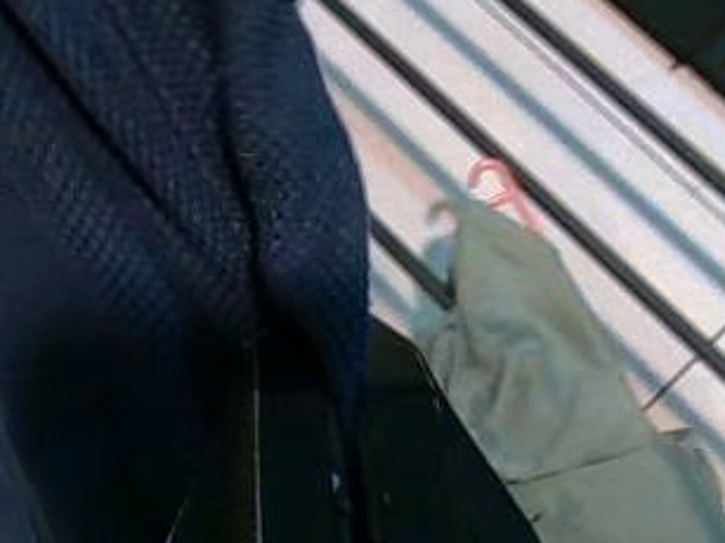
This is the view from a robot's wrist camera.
Estimate the camera's range to the pale cloth near (558, 445). Answer none if you can't see it.
About 67.4 cm

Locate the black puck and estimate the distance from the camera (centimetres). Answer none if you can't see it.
none

